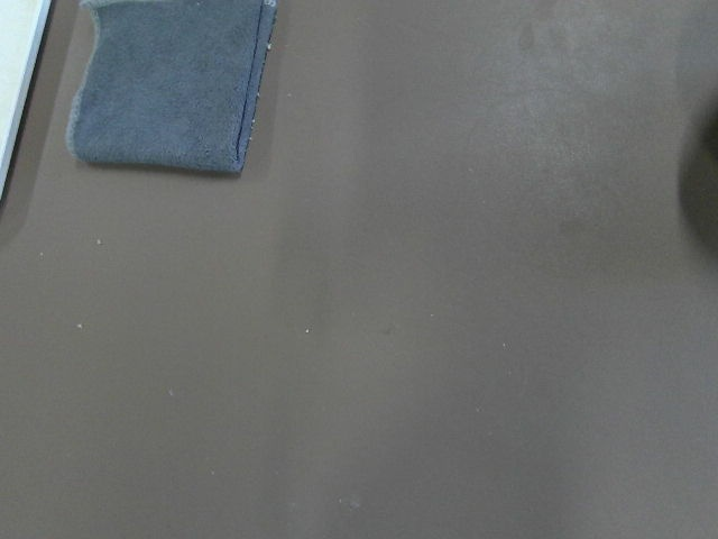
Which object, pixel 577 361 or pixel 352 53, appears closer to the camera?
pixel 577 361

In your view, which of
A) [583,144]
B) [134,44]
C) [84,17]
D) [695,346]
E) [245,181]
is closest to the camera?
[695,346]

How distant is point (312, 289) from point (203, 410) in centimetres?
9.7

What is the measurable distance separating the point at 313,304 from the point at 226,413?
0.269 feet

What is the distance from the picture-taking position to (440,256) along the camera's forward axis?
291mm

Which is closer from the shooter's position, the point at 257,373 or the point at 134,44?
the point at 257,373

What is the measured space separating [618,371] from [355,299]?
0.467ft

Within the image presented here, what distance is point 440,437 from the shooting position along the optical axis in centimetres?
27.6

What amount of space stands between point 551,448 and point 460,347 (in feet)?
0.220

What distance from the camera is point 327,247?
0.306 meters

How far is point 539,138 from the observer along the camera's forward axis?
289mm

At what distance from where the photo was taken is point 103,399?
1.061 feet

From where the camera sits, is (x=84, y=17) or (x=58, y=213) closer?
(x=58, y=213)

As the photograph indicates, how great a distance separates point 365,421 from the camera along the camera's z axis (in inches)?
11.24

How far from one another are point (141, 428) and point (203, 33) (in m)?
0.254

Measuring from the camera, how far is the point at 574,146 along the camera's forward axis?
28.4 centimetres

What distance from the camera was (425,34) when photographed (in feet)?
1.029

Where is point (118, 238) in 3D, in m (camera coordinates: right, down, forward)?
(-0.158, -0.019, 0.339)

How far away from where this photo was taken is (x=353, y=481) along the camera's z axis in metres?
0.282

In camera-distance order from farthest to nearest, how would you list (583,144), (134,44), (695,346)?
(134,44) → (583,144) → (695,346)

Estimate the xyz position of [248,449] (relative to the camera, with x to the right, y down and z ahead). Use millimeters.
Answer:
(-64, 104, 298)

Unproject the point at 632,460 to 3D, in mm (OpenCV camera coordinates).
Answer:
(133, 95, 254)

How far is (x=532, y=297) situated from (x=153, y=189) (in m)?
0.245
